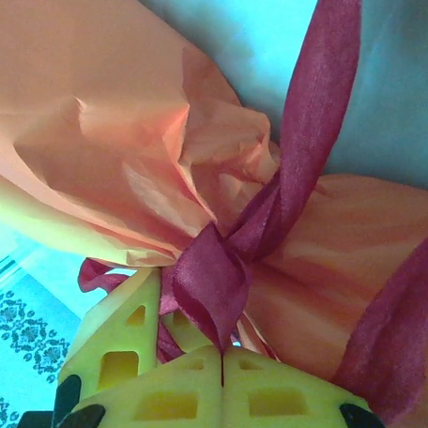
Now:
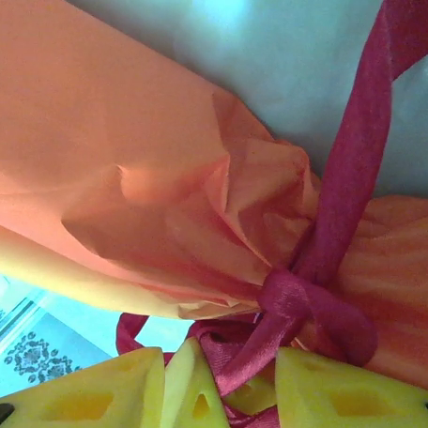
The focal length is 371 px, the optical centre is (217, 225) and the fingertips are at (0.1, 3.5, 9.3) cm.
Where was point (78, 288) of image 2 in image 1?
[32, 224]
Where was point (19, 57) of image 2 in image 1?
out of view
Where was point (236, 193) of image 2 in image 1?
[191, 145]
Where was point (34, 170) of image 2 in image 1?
out of view
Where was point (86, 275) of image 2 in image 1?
[39, 210]
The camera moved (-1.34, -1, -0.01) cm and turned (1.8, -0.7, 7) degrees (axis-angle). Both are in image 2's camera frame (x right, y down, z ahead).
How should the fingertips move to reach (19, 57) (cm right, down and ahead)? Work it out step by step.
Match in image 1: out of view, so can't triangulate
Depth ≈ 9.4 cm
Right of the camera = (x - centre x) · depth / focal length = (19 - 217) · 9.4 / 371 = -5.0 cm
Down from the camera = (y - centre y) · depth / focal length = (57 - 225) · 9.4 / 371 = -4.3 cm
From the fingertips = (right, down, depth) - fingertips = (-5.0, -4.3, 9.4) - (0.1, 3.5, 9.3) = (-5.1, -7.8, 0.1) cm
Would the fingertips close on that exact spot? no
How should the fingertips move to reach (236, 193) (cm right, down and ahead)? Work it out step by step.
Match in image 1: (191, 145)
Lens distortion: small
With the camera's turn undone = (191, 145) rotated by (-1.8, 0.7, -7) degrees = (187, 161)
Shift in x = 187 - 236 = -49 px
Pixels from centre = 187 - 217 = -30 px
Depth = (focal length · move right - pixels from centre · move ahead) / shift = (371 · (-1.34) - (-30) · (-0.01)) / (-49) = (-497.14 - 0.3) / (-49) = -497.44 / (-49) = 10.2 cm
Right of the camera = (x - centre x) · depth / focal length = (236 - 217) · 10.2 / 371 = 0.5 cm
Down from the camera = (y - centre y) · depth / focal length = (193 - 225) · 10.2 / 371 = -0.9 cm
From the fingertips = (right, down, depth) - fingertips = (0.5, -0.9, 10.2) - (0.1, 3.5, 9.3) = (0.4, -4.4, 0.9) cm
Would the fingertips close on that exact spot? no
